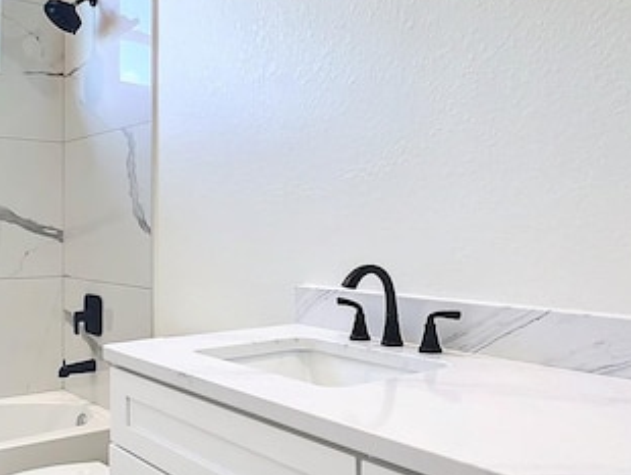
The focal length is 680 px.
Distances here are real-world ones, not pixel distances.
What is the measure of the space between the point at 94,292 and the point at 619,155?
2.19 metres

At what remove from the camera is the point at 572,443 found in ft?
2.70

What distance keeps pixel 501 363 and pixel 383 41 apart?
77cm

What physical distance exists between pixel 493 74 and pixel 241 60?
0.89 m

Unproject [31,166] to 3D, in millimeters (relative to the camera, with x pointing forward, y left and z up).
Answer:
(2951, 1248, 314)

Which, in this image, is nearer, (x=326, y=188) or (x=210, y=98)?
(x=326, y=188)

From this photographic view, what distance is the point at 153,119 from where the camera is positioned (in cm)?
240

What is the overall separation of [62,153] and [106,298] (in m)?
0.77

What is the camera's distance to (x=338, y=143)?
1.70m

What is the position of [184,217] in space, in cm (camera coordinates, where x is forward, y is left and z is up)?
(226, 44, 7)

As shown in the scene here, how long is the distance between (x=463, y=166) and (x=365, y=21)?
0.46m

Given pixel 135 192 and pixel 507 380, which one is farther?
pixel 135 192

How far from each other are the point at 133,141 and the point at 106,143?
0.24m

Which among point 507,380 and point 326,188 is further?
point 326,188

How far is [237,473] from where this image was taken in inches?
44.2

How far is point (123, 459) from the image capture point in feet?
4.73

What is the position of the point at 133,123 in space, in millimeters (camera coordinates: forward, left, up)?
(2519, 682, 427)

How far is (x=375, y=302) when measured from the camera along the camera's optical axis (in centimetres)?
160

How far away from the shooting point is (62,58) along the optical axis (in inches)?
119

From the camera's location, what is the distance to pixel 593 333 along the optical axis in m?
1.20

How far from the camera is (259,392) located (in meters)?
1.07

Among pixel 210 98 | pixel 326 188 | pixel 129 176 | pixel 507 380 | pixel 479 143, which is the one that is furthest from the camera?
pixel 129 176

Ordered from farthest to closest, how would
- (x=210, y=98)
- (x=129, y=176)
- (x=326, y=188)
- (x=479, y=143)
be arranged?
(x=129, y=176), (x=210, y=98), (x=326, y=188), (x=479, y=143)
